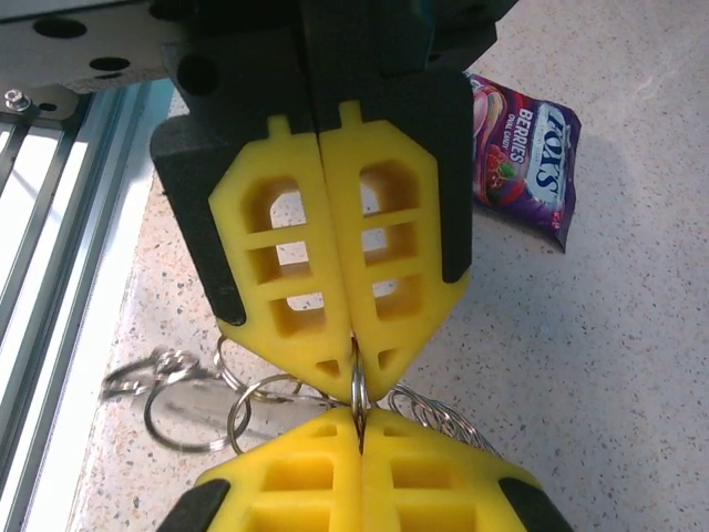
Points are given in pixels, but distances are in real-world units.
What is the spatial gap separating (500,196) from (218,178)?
0.923 feet

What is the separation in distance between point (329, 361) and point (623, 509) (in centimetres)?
27.7

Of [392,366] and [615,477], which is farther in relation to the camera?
[615,477]

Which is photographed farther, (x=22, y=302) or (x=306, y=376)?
(x=22, y=302)

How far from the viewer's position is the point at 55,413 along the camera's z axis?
231 mm

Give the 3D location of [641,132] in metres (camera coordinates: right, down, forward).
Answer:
(0.274, -0.132, 0.412)

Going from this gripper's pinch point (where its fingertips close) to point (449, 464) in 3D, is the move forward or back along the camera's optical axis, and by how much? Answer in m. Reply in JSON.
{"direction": "back", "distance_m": 0.023}

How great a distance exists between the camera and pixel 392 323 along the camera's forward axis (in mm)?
90

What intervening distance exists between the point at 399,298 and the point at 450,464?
0.036 metres

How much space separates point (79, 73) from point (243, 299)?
50mm

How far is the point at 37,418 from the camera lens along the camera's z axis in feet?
0.753

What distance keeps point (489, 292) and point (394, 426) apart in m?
0.245

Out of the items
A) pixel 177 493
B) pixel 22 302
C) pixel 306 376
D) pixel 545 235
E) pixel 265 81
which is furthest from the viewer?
pixel 545 235

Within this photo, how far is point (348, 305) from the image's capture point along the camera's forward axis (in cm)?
8.7

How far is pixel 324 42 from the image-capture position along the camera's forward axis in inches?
2.59

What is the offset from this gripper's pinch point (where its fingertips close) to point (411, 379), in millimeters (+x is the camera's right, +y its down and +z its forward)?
(34, 34, 182)

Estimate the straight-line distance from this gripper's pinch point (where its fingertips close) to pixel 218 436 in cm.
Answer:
17.6

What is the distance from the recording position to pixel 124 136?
316 mm

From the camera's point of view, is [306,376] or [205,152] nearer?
[205,152]

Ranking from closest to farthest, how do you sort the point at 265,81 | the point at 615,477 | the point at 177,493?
the point at 265,81 < the point at 177,493 < the point at 615,477

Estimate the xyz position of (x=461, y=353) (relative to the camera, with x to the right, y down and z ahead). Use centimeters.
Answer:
(7.0, 5.5, 28.8)

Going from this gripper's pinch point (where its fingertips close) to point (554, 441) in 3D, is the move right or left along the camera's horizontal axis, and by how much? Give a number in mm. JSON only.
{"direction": "right", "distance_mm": 126}

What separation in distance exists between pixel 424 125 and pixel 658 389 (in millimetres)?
328

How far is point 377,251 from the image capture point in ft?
0.292

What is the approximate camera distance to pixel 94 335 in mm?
251

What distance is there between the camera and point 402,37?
67mm

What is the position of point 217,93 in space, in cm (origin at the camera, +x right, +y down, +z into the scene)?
(-2.2, -2.8, 6.9)
